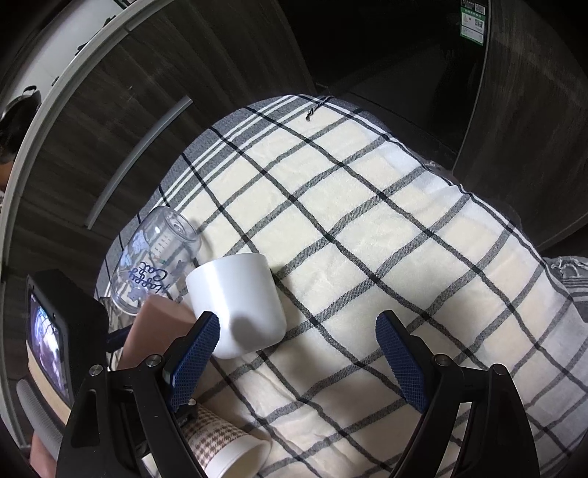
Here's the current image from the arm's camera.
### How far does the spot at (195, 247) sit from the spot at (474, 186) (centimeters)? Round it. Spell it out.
Sixty-four centimetres.

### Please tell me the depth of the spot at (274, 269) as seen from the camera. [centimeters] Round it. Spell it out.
Twenty centimetres.

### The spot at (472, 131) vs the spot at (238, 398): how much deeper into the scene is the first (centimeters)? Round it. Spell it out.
Fifteen centimetres.

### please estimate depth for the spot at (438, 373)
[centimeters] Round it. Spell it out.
Six centimetres.

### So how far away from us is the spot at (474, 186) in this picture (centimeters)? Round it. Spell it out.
Forty-four centimetres.

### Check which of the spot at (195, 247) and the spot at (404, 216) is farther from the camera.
The spot at (195, 247).

